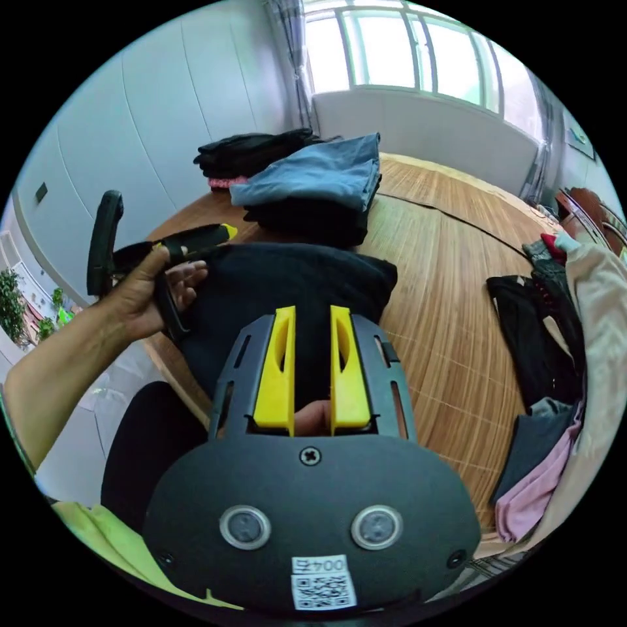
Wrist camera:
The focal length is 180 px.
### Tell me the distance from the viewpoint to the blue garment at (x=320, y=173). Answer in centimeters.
About 40.7 cm.

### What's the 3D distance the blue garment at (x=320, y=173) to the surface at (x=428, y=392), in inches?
About 22.2 in.

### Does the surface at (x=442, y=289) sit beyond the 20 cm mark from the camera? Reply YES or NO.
YES.

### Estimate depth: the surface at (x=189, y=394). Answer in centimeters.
About 28.5 cm.

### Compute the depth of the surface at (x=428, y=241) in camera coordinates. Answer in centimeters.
About 42.6 cm.

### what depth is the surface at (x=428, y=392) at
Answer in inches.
About 9.6 in.

